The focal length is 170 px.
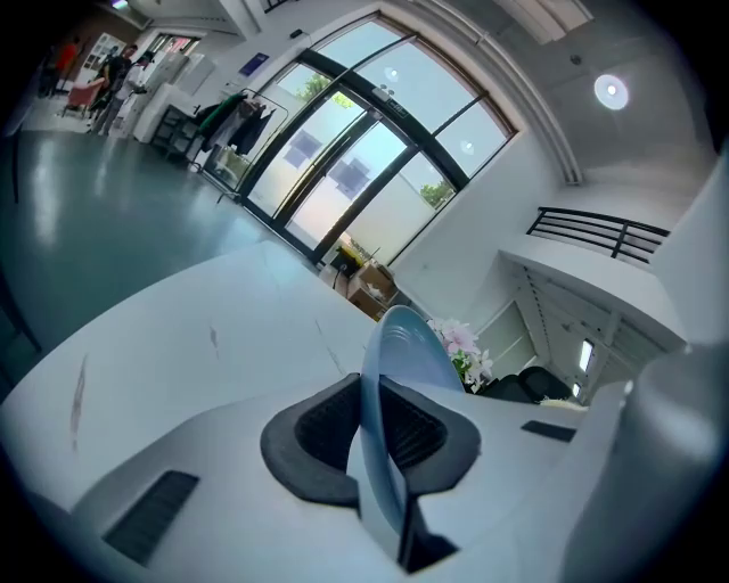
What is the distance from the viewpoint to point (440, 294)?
2.69 meters

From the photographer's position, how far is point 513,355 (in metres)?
3.58

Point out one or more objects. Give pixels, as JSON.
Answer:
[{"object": "plate", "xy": [400, 353]}]

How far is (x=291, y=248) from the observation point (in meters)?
2.42

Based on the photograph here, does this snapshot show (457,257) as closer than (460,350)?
No

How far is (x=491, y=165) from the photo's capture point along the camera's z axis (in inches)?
76.80

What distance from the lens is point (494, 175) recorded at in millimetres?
2020

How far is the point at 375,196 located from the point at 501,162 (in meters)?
2.19

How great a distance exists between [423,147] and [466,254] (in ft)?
5.87

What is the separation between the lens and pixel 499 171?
6.519 feet

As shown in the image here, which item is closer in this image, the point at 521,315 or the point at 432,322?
the point at 432,322

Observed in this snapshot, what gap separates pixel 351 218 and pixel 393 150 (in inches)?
47.44

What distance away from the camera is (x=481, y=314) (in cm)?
292.1

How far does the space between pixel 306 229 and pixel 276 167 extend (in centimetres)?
105.1

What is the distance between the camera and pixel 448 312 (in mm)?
2839

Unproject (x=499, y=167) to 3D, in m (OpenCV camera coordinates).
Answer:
(2.145, -1.961, 1.969)

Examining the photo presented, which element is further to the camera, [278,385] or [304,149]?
[304,149]

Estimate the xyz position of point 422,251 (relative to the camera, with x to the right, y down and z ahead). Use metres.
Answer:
(0.838, -0.581, 2.419)
